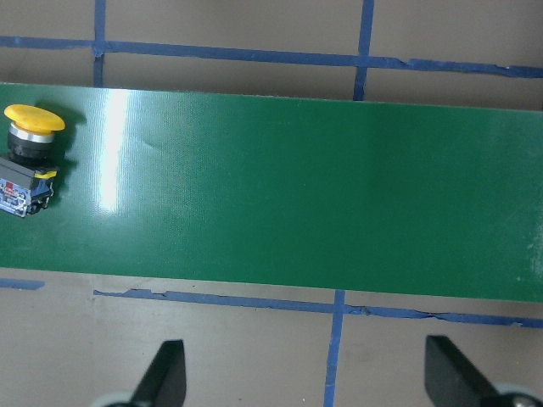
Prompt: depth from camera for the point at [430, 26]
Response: About 35cm.

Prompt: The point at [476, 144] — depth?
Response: 29cm.

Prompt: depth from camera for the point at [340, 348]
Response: That's 40cm.

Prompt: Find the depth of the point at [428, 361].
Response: Close to 14cm.

